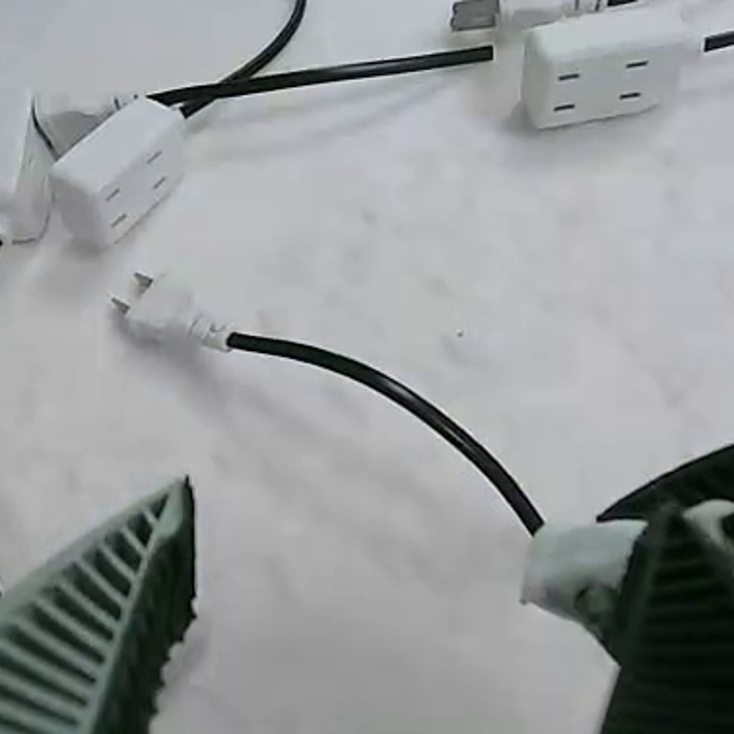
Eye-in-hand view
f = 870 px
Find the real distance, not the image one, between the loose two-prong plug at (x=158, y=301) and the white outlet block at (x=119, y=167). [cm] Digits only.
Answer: 4.8
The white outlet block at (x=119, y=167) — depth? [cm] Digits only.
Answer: 29.3
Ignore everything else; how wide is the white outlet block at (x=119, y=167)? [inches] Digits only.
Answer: 1.3
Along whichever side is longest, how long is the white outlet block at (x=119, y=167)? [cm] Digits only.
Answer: 5.4
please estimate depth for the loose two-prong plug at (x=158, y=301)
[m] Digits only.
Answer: 0.285
